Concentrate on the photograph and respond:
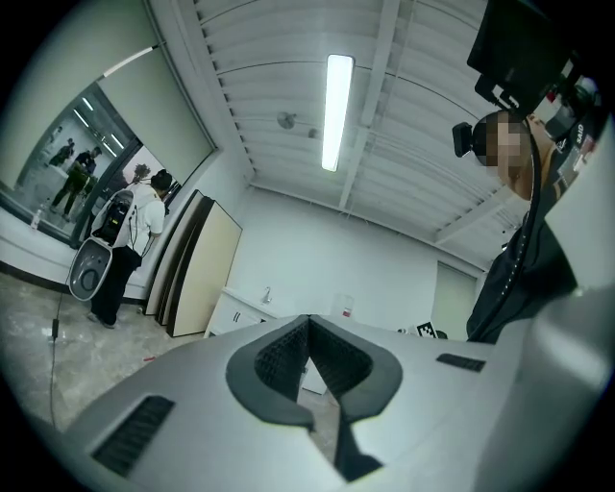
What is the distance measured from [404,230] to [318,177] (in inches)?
71.15

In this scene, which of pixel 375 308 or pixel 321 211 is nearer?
pixel 375 308

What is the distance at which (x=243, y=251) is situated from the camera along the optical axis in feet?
8.327

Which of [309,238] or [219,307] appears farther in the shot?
[309,238]

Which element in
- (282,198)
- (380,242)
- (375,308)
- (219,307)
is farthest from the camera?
(282,198)

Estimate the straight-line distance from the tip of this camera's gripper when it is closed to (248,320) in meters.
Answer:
1.973

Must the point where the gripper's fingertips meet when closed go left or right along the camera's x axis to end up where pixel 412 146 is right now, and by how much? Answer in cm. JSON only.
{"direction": "right", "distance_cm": 118.4}

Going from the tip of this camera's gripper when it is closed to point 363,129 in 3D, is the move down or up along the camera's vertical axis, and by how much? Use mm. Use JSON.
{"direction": "up", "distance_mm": 1195}

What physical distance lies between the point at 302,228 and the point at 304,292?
1.150m

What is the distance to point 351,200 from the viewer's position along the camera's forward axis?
2.521 metres

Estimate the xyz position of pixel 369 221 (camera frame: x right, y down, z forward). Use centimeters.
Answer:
(119.8, -45.8, 268.2)

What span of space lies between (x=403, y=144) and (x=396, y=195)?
0.875m

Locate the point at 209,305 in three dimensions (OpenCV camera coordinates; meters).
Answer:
(-1.499, 0.923, 1.891)

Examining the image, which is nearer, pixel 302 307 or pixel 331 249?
pixel 302 307

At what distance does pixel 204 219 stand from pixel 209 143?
133.6cm

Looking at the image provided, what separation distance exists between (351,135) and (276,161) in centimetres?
140.0

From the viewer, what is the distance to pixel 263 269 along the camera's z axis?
2410 mm

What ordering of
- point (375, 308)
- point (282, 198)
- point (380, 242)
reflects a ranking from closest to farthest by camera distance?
point (375, 308)
point (380, 242)
point (282, 198)

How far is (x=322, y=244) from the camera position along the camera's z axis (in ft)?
8.340

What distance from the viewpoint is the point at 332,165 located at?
1588 mm

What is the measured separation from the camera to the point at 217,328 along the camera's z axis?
63.97 inches

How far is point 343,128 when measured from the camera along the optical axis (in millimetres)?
1110

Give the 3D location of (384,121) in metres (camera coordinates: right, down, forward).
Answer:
(0.815, -1.310, 1.154)

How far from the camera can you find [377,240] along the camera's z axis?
2542 millimetres

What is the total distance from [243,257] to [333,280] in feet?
5.372

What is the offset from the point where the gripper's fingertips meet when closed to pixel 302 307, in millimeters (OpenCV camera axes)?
(-96, 926, 2075)

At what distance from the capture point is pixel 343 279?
7.614ft
